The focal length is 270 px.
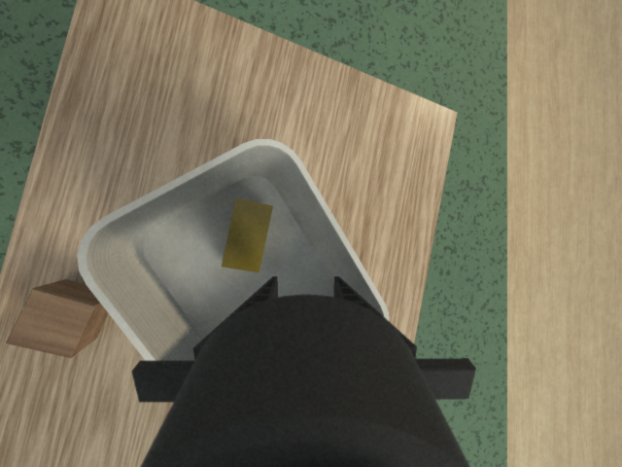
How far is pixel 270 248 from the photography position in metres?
0.220

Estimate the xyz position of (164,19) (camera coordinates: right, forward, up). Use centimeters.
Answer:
(-10.9, 20.1, 15.9)

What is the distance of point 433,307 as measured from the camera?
267 millimetres

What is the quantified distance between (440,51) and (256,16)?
0.182 m

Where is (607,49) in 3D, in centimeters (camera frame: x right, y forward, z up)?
(177.4, 160.7, 110.0)

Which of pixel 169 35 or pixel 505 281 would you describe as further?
pixel 505 281

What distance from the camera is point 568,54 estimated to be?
4.967 ft

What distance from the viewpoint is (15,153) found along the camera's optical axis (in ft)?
0.580

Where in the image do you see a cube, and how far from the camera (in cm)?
(58,319), 15.6 cm

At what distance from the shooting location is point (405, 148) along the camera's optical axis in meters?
0.258

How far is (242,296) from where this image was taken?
0.700ft

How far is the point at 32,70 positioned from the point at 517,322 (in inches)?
73.26

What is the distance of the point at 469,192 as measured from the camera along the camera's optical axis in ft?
0.917

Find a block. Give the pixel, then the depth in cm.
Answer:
(247, 235), 18.6 cm

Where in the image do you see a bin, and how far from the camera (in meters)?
(186, 250), 0.202 meters

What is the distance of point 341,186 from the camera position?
0.787 ft

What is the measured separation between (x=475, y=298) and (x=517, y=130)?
157.2 centimetres

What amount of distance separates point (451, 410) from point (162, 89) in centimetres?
38.9

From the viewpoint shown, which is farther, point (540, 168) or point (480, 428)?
point (540, 168)

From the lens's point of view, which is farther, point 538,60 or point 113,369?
point 538,60
